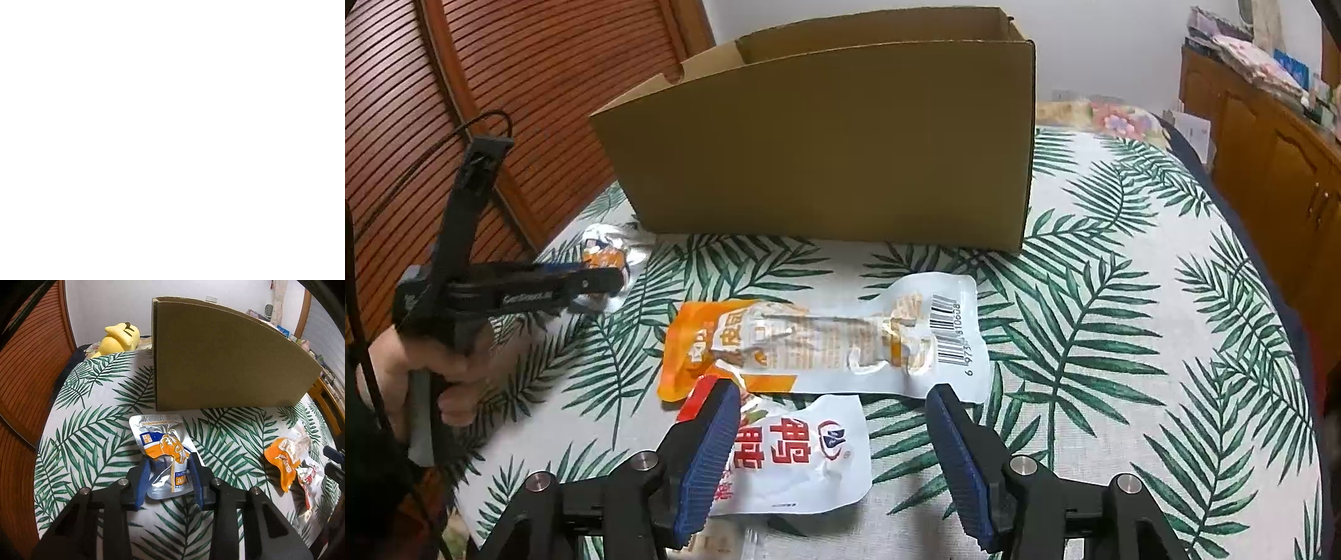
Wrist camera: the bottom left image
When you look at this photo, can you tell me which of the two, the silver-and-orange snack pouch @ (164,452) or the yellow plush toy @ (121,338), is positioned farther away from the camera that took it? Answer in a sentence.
When the silver-and-orange snack pouch @ (164,452) and the yellow plush toy @ (121,338) are compared by camera distance, the farther is the yellow plush toy.
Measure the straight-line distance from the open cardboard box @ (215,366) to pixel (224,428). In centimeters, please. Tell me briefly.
The open cardboard box @ (215,366) and pixel (224,428) are 7.9 centimetres apart.
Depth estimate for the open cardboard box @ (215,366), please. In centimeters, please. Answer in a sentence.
Looking through the camera, the open cardboard box @ (215,366) is about 11.2 centimetres away.
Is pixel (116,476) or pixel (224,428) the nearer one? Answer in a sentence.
Comparing pixel (116,476) and pixel (224,428), the smaller distance from the camera belongs to pixel (116,476).
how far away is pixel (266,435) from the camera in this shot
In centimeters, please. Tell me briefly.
The camera is separated from pixel (266,435) by 15.4 centimetres.
